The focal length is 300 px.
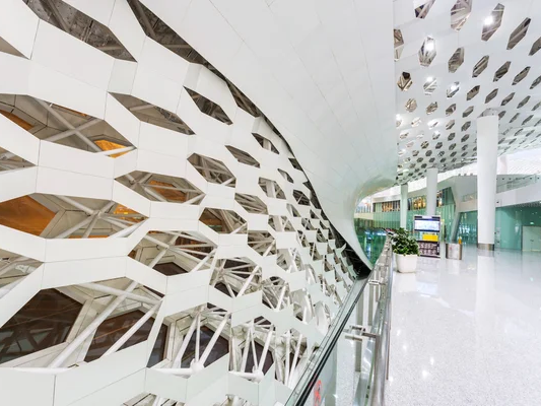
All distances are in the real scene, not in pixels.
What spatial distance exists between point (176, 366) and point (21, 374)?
3.05 meters

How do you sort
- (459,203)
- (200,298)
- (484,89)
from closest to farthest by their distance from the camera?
(200,298) < (484,89) < (459,203)

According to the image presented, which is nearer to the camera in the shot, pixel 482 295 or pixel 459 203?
pixel 482 295

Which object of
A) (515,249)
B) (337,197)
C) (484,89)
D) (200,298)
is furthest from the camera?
(515,249)

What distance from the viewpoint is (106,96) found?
3.08 metres

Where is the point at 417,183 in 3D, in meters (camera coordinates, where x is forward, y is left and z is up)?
(48.08, -23.87, 3.21)

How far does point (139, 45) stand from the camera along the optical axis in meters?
3.32

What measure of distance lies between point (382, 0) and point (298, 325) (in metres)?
6.62

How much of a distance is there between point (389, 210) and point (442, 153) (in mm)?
28681

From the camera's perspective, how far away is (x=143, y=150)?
11.3 ft

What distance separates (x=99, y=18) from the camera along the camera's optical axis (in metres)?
3.00

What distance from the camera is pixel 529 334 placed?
4.34m

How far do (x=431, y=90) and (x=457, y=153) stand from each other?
674 inches

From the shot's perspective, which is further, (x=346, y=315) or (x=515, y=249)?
(x=515, y=249)

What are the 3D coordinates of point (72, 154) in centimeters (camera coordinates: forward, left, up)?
(285, 187, 46)

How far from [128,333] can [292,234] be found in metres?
3.59

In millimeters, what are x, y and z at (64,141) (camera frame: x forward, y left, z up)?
(4650, 3176, 948)

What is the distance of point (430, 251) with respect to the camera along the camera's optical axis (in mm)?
14845

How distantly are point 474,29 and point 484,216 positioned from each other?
1231cm

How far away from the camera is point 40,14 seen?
4426mm

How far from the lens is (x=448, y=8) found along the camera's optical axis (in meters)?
7.61

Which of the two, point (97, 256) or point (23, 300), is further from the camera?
point (97, 256)

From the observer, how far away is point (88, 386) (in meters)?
2.85
